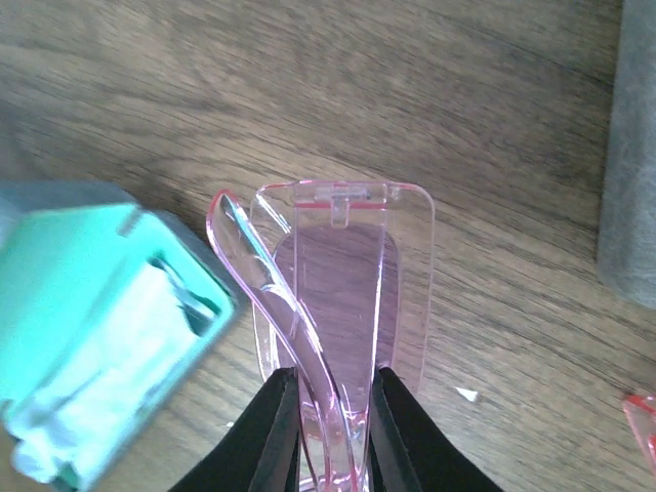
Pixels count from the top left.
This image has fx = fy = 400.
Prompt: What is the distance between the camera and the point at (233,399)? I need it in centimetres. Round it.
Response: 20 cm

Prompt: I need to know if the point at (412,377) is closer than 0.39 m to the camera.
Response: Yes

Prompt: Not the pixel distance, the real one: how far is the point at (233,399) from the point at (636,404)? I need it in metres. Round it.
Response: 0.17 m

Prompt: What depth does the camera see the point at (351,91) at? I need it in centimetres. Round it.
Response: 17 cm

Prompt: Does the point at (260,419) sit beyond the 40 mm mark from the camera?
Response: Yes

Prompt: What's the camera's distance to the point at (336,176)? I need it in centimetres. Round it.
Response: 18 cm

